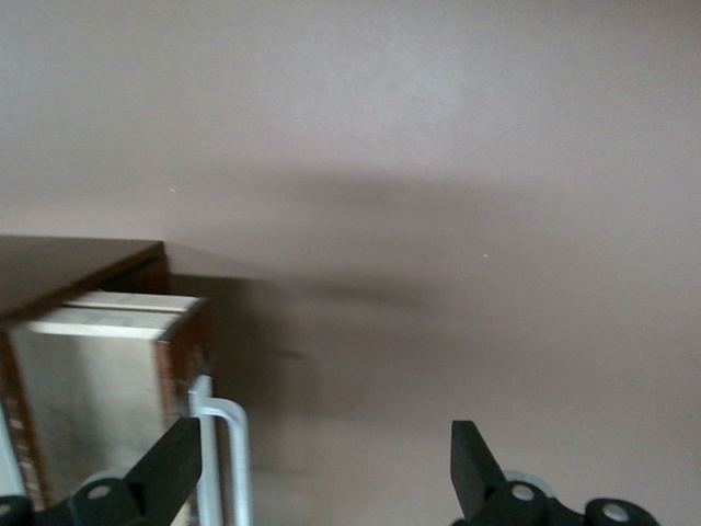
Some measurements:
How far back from the lens is the handle at [240, 460]? Round it. Answer in a sentence. From the lens, the handle at [240, 460] is about 36 cm away.
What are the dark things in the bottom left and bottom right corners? They are the black fingers of a gripper.
What distance is there between pixel [208, 504] and the handle at [240, 460]? Round it. Answer in a sentence. The distance of pixel [208, 504] from the handle at [240, 460] is about 5 cm.
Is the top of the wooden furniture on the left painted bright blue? No, the top of the furniture is dark brown.
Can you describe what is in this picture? A brown wooden cabinet with an open drawer and a pale handle stands at the left against a plain, light wall, with black gripper fingers at the bottom of the view.
